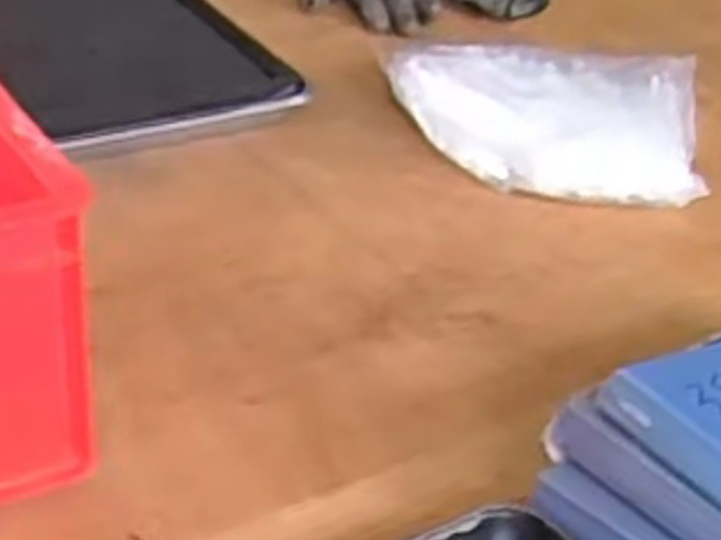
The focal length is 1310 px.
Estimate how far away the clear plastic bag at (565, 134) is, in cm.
92.7
